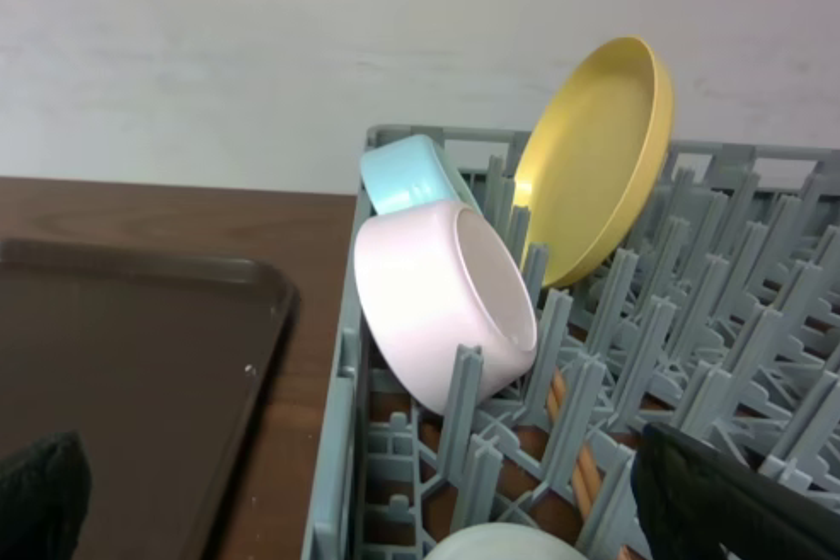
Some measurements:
### Left/right offset of the large brown serving tray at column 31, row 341 with respect to the end effector? (in mm)
Left: 220 millimeters

### Project the fingertip-to-large brown serving tray vector onto the approach axis: how long is it? (in mm)
251 millimeters

### Give the straight-line distance between the yellow plate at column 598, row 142 and the tool tip. (in mm)
380 millimeters

